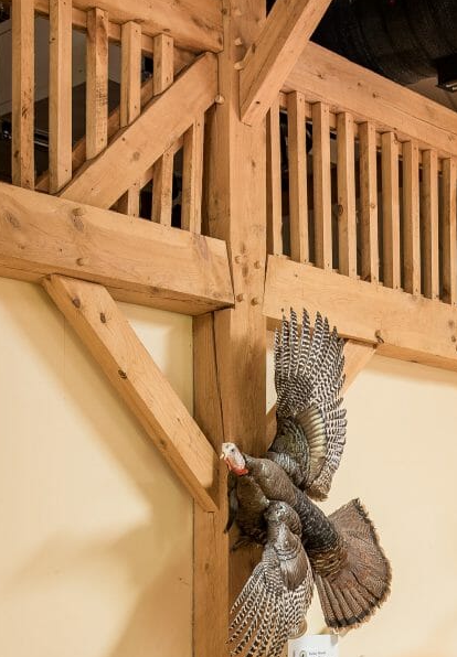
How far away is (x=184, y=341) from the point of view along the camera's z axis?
13.4 feet

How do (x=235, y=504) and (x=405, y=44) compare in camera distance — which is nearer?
(x=235, y=504)

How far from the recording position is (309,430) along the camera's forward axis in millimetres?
3998

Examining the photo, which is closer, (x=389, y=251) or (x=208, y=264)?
(x=208, y=264)

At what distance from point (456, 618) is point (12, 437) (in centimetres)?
233

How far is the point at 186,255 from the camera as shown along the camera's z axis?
153 inches

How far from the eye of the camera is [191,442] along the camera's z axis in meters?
3.86

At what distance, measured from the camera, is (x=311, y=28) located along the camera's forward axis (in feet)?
13.2

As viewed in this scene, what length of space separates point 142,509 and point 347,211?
1.47m

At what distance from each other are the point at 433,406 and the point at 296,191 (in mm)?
1212

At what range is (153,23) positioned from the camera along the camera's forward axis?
3965 millimetres

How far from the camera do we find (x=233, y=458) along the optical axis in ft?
12.1

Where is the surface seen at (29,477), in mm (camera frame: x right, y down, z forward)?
(-580, 435, 3525)

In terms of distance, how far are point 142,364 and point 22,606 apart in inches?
31.9

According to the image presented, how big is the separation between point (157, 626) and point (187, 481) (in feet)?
1.53

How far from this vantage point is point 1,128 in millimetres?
5285

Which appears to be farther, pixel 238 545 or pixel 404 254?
pixel 404 254

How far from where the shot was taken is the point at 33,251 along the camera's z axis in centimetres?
344

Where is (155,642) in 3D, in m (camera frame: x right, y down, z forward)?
(-0.23, 0.99, 3.83)

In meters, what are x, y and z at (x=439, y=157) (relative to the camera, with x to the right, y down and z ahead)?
(0.90, -0.73, 5.16)

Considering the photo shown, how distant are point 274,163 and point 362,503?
52.5 inches
